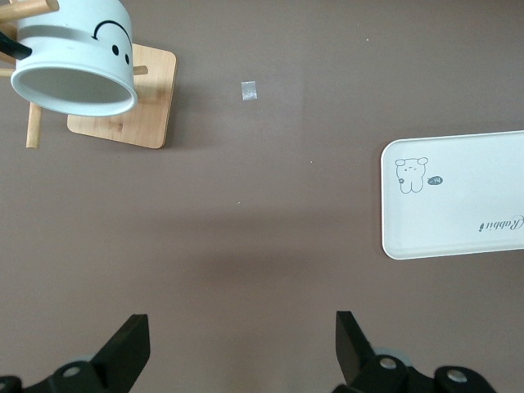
| alignment offset from the tool axis to the cup seen at column 77, row 53 | left 13.4 cm, then up 16.8 cm |
| remaining end effector advance to the small pale scrap seen at column 250, row 91 | 39.2 cm |
| Wrist-cam up/down from the gripper's centerline toward the small pale scrap seen at column 250, row 91 | up |
